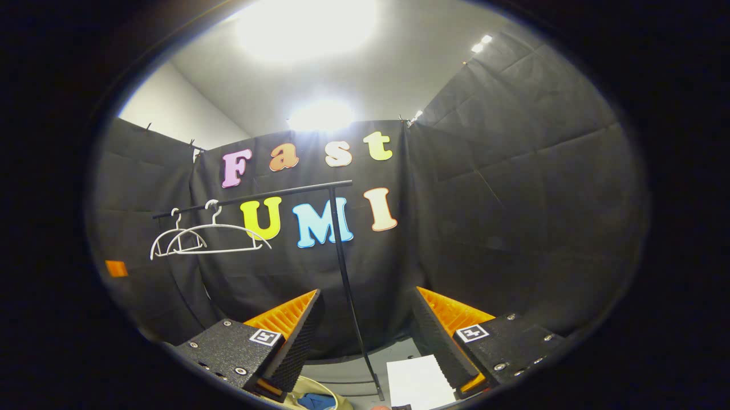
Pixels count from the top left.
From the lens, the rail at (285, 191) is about 19 in away.
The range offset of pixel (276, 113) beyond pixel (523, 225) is 69 in.
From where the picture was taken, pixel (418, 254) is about 43 in away.
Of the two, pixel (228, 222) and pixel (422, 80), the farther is pixel (422, 80).
